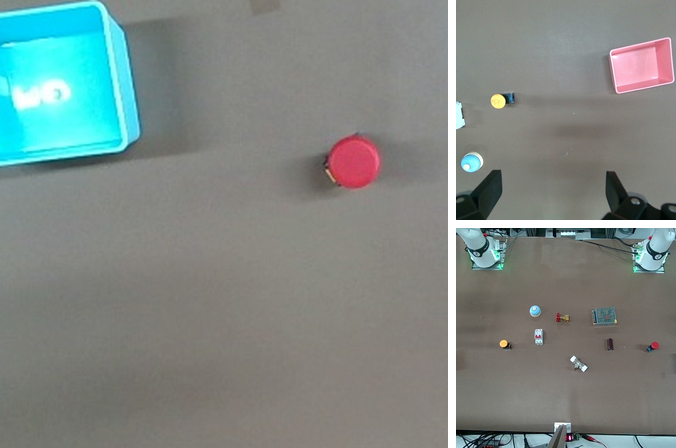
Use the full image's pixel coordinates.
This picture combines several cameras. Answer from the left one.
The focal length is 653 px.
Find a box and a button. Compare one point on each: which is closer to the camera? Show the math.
Box: pixel (24, 84), depth ~ 54.7 cm
Button: pixel (353, 163), depth ~ 48.9 cm
Comparison: 48.9 < 54.7
Closer: button
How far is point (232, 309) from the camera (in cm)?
59.0
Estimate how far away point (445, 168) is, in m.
0.56
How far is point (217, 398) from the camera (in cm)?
60.8
